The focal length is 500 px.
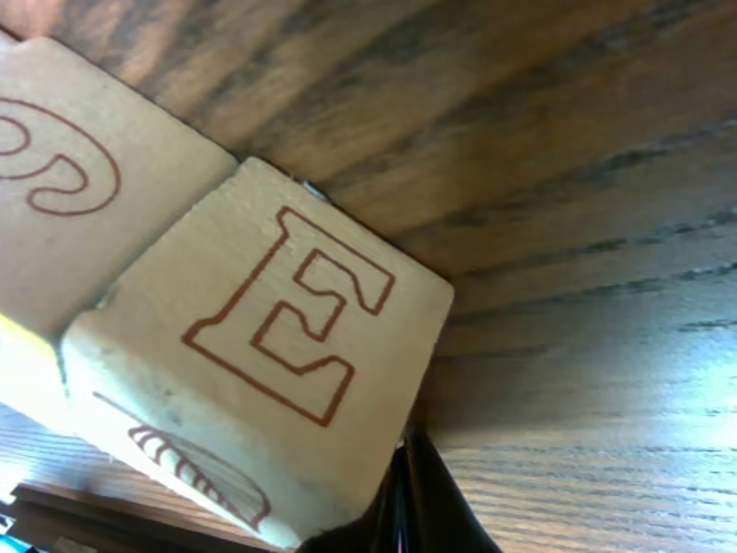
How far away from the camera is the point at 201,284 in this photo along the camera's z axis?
0.051 metres

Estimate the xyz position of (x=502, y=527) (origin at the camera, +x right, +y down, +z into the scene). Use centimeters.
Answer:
(2.9, 5.4, 10.5)

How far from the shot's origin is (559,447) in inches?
3.04

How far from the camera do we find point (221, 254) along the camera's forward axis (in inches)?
2.08

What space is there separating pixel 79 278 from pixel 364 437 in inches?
1.21

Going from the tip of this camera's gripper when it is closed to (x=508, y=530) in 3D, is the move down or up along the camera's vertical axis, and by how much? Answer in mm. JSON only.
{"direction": "down", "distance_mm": 20}

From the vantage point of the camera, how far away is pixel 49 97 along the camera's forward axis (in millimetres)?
56

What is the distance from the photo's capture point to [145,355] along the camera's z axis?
4.5 centimetres

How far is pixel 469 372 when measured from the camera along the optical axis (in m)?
0.073

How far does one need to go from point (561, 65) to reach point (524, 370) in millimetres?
42

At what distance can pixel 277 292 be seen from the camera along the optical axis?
0.175 feet

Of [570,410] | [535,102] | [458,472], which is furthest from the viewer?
[458,472]

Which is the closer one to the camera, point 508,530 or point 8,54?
point 8,54

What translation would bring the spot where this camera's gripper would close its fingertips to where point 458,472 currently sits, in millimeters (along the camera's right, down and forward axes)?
(12, 4, 1)

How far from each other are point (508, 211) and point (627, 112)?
0.015m

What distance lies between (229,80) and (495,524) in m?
0.100

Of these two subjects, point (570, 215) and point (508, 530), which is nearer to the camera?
point (570, 215)

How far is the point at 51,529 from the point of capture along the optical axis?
31.6 cm

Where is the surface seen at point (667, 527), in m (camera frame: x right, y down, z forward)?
(0.050, 0.042, 0.081)

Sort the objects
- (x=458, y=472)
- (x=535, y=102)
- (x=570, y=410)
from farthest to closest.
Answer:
1. (x=458, y=472)
2. (x=570, y=410)
3. (x=535, y=102)

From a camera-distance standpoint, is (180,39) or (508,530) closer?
(180,39)

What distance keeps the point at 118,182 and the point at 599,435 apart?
0.234 ft

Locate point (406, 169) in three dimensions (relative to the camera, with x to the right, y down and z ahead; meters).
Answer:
(0.004, -0.012, 0.054)

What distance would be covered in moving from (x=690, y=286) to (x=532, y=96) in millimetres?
26

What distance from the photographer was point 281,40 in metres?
0.049

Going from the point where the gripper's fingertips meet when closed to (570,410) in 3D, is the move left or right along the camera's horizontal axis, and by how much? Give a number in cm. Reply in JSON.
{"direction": "right", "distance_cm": 2.4}

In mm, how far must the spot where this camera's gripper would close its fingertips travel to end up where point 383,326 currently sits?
48
